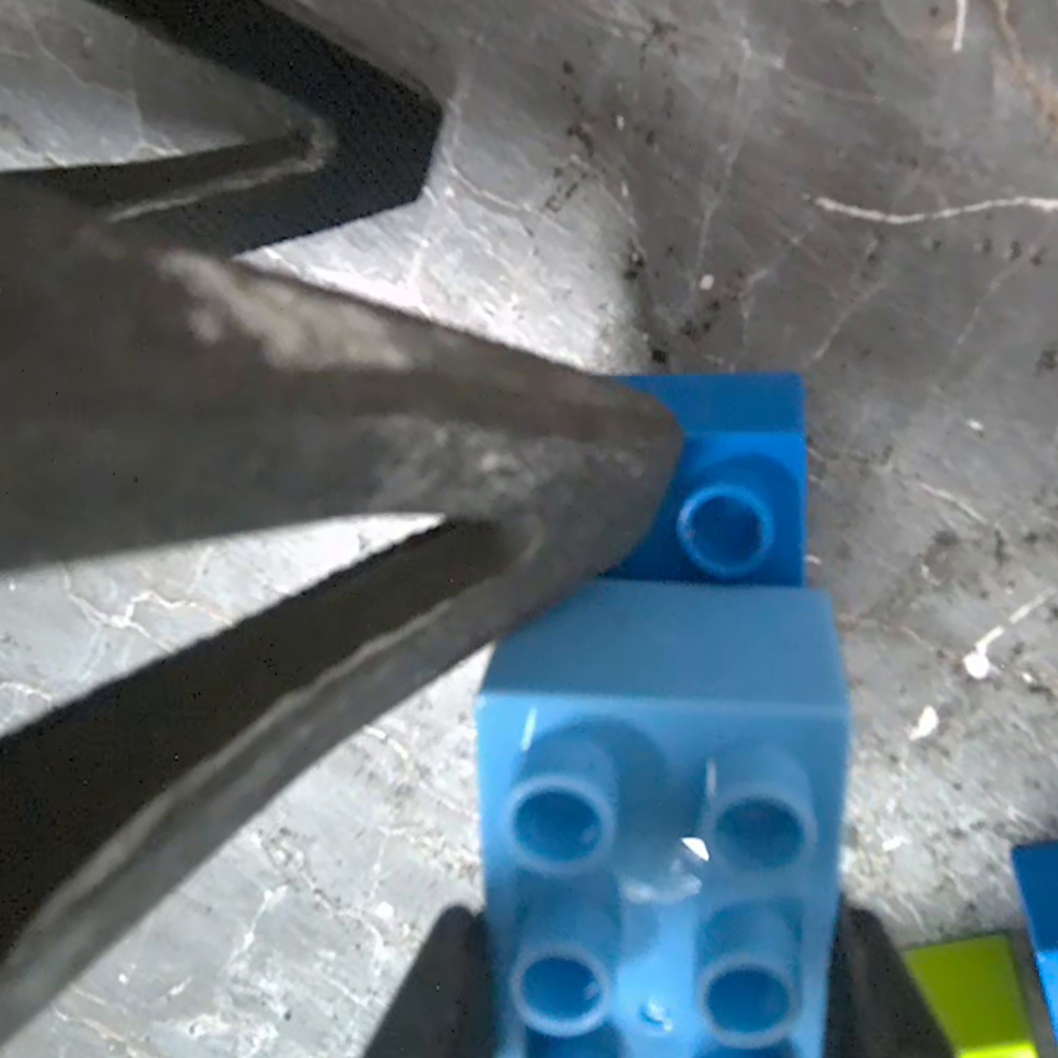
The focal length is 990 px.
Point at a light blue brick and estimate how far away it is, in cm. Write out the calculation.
Location: (661, 703)
Edges: (491, 925), (833, 925)
Apparent size = 833 - 491 = 342 px
Actual size ~ 3.1 cm
Depth = focal length * actual size / apparent size = 990 * 3.1 / 342 = 9.0 cm
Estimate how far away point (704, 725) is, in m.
0.086
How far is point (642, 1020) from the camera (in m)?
0.092
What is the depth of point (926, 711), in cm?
14.6
